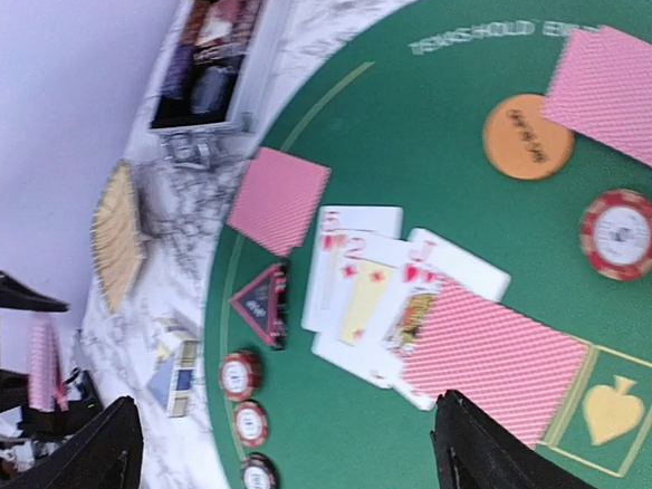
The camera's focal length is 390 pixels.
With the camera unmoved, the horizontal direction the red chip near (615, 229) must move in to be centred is left.
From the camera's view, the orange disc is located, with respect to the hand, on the right.
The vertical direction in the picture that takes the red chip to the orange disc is up.
